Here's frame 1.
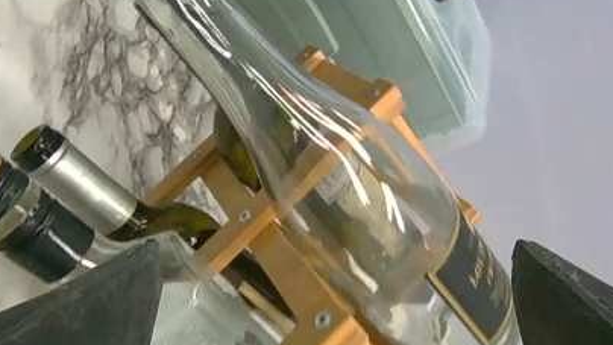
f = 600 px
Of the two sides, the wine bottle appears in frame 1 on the left.
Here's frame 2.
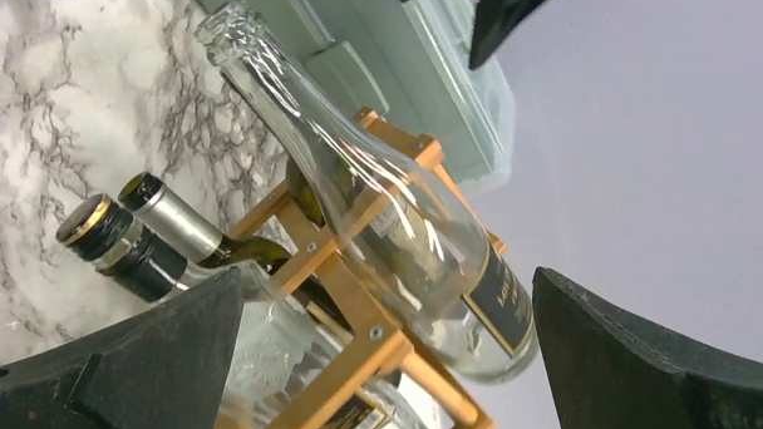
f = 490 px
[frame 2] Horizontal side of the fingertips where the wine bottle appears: left
